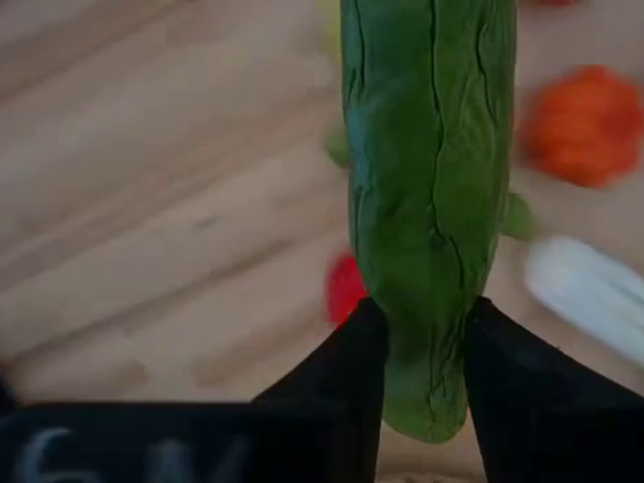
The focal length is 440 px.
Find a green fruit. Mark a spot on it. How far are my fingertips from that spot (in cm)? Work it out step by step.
Where the fingertips would meet: pixel (422, 321), depth ≈ 11.0 cm
Green fruit: pixel (428, 47), depth ≈ 7.8 cm
Forward = object depth - fingertip depth = 7.8 - 11.0 = -3.2 cm
Right of the fingertips ≈ -0.2 cm
Down from the fingertips ≈ -5.5 cm
Straight-line distance = √(forward² + right² + down²) = √((-3.2)² + (-0.2)² + (-5.5)²) = 6.4 cm
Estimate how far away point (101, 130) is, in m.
0.302
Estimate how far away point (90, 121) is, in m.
0.300
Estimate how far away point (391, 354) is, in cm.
10.5
